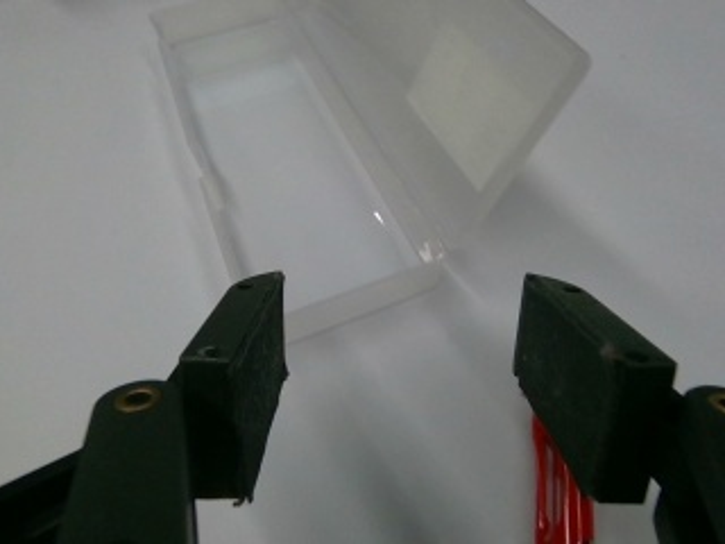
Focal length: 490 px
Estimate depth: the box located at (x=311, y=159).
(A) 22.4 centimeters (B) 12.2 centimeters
(A) 22.4 centimeters
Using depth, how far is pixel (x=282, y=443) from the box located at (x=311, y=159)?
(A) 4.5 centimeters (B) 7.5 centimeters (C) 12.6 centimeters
(C) 12.6 centimeters
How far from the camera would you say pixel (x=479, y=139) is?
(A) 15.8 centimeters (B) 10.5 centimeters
(A) 15.8 centimeters
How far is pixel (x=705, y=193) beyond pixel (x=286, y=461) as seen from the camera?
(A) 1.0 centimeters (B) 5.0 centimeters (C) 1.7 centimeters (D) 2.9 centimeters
(B) 5.0 centimeters
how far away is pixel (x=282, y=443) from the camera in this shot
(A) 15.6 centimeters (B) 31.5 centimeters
(A) 15.6 centimeters
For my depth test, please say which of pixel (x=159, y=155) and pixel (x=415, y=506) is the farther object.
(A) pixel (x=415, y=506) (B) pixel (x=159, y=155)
(B) pixel (x=159, y=155)
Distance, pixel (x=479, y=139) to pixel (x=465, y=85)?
1.9 centimeters
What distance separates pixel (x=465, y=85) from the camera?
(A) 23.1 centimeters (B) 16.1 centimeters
(B) 16.1 centimeters
